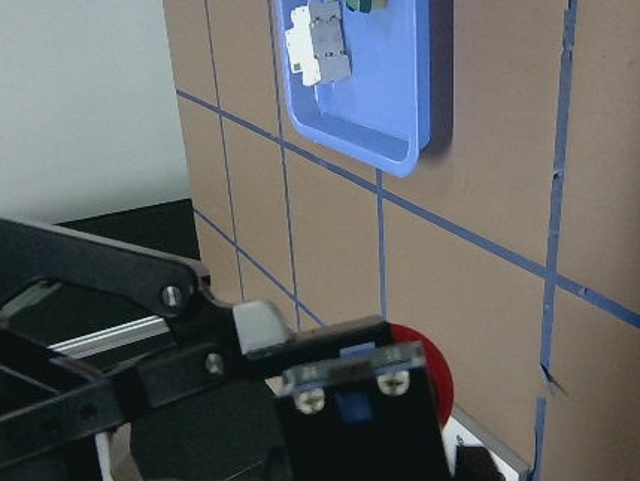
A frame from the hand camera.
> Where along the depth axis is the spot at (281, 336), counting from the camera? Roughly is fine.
Approximately 7 inches.
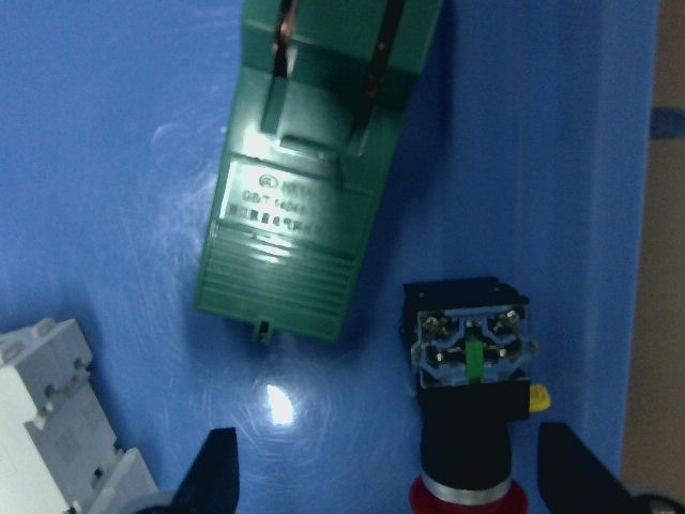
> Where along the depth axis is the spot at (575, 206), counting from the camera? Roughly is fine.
Approximately 6 inches.
